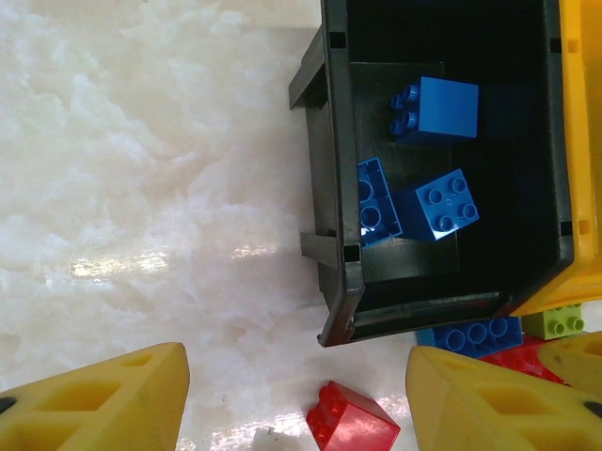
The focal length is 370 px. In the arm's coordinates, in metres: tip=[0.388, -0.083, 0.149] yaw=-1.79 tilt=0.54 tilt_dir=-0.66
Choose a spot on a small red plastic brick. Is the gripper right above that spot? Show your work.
Small red plastic brick: at (348, 422)
Going straight down, the gripper lands at: (241, 291)
Gap right in the picture ≈ 0.057 m
Gap up in the picture ≈ -0.070 m
Picture right, in the arm's axes = (cos(yaw), sin(yaw)) = (cos(-1.79), sin(-1.79)) = (-0.217, -0.976)
Picture up, in the arm's axes = (-sin(yaw), cos(yaw)) = (0.976, -0.217)
Move = gap right * picture right + gap up * picture up = 0.057 * (-0.217, -0.976) + (-0.070) * (0.976, -0.217) = (-0.081, -0.040) m
Target = tip + move = (0.388, -0.083) + (-0.081, -0.040) = (0.307, -0.123) m
Distance to move = sqrt((-0.081)^2 + (-0.040)^2) = 0.090 m
Lined up (within 0.02 m)? 0.090 >= 0.02, so no
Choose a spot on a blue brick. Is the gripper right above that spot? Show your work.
Blue brick: at (437, 108)
Going straight down, the gripper lands at: (241, 291)
Gap right in the picture ≈ 0.108 m
Gap up in the picture ≈ 0.108 m
Picture right, in the arm's axes = (cos(yaw), sin(yaw)) = (cos(-1.79), sin(-1.79)) = (-0.217, -0.976)
Picture up, in the arm's axes = (-sin(yaw), cos(yaw)) = (0.976, -0.217)
Move = gap right * picture right + gap up * picture up = 0.108 * (-0.217, -0.976) + 0.108 * (0.976, -0.217) = (0.082, -0.129) m
Target = tip + move = (0.388, -0.083) + (0.082, -0.129) = (0.470, -0.212) m
Distance to move = sqrt(0.082^2 + (-0.129)^2) = 0.153 m
Lined up (within 0.02 m)? 0.153 >= 0.02, so no
